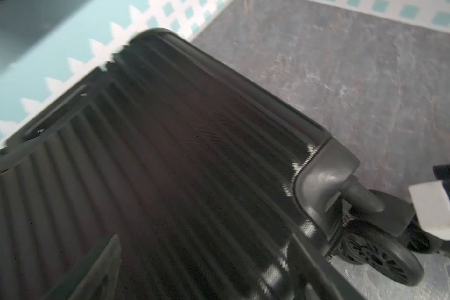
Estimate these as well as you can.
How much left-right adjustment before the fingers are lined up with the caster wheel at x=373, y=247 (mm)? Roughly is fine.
right 137 mm
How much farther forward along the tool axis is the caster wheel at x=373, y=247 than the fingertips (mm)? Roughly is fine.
48 mm
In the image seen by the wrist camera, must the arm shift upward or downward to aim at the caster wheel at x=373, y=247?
down
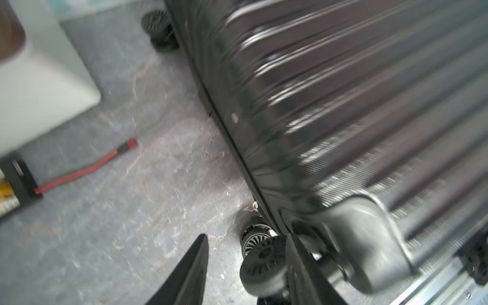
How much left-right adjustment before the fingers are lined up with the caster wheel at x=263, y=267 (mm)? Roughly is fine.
right 13 mm
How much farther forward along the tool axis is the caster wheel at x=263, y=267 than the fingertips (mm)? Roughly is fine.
11 mm
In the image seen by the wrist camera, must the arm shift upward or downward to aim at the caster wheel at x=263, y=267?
down
